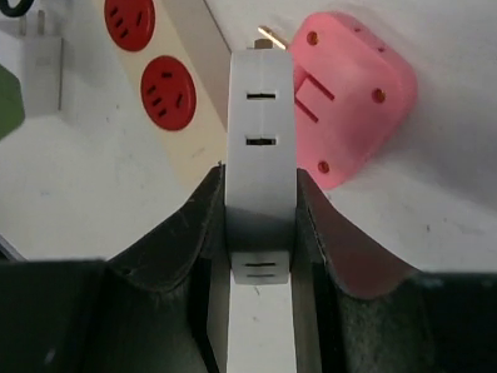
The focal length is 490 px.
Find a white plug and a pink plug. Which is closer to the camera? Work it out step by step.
White plug: at (29, 53), depth: about 31.6 cm
Pink plug: at (354, 86), depth: about 18.9 cm
Comparison: 18.9 < 31.6
Answer: pink plug
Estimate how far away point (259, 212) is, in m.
0.109
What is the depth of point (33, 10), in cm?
34.9
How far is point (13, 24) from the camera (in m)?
0.337
